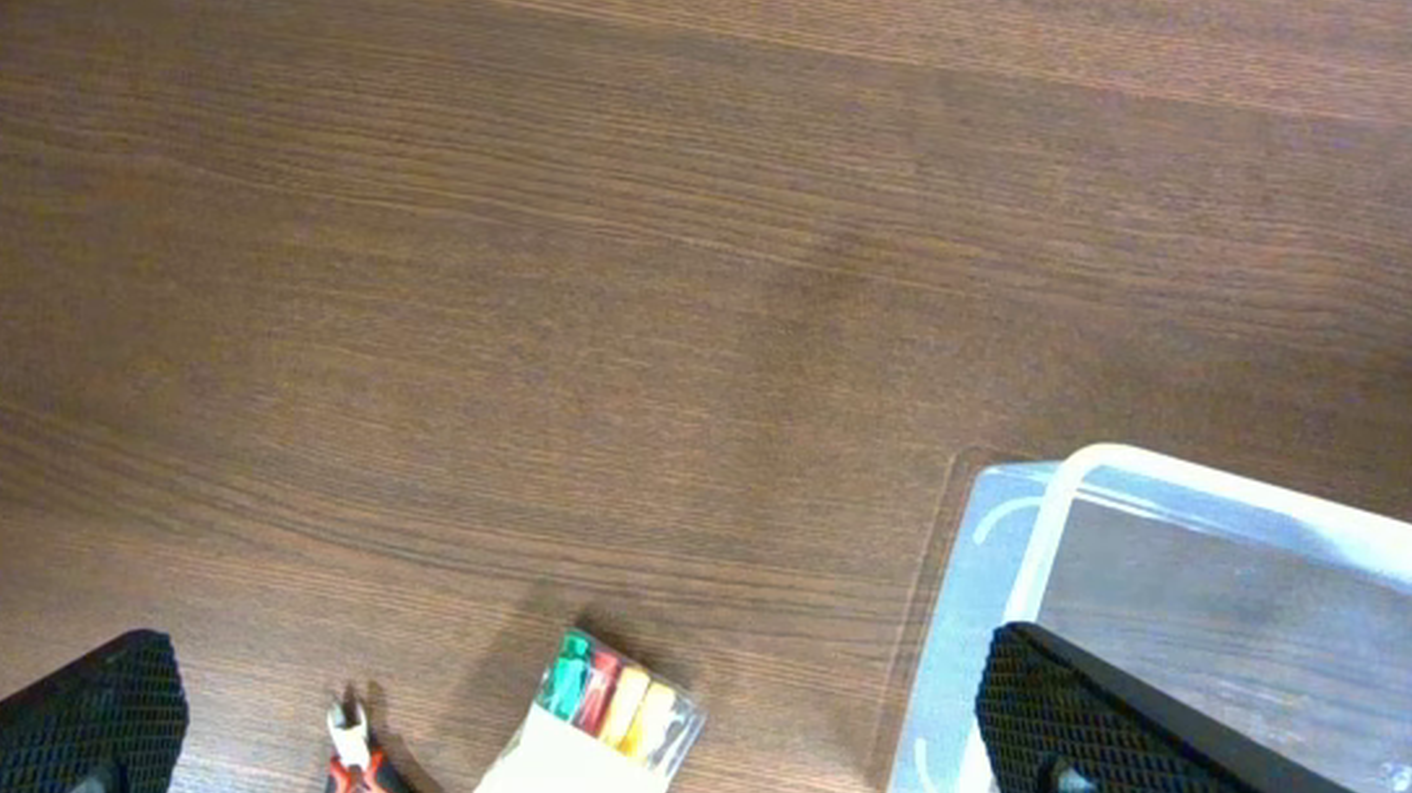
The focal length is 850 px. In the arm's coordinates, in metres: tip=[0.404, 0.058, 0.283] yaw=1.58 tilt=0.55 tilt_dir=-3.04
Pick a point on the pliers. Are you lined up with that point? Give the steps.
Pliers: pixel (362, 770)
Going straight down, the gripper lands at: (619, 507)
Error right in the image ≈ -0.113 m
Error up in the image ≈ -0.118 m
Image right, in the arm's axes = (cos(yaw), sin(yaw)) = (cos(1.58), sin(1.58)) = (-0.009, 1.000)
Image up, in the arm's axes = (-sin(yaw), cos(yaw)) = (-1.000, -0.009)
Move = error right × image right + error up × image up = -0.113 × (-0.009, 1.000) + (-0.118) × (-1.000, -0.009) = (0.119, -0.112) m
Target = tip + move = (0.404, 0.058) + (0.119, -0.112) = (0.523, -0.054) m
Distance to move = √(0.119² + (-0.112)²) = 0.163 m
Lined up (within 0.02 m)? 0.163 ≥ 0.02, so no
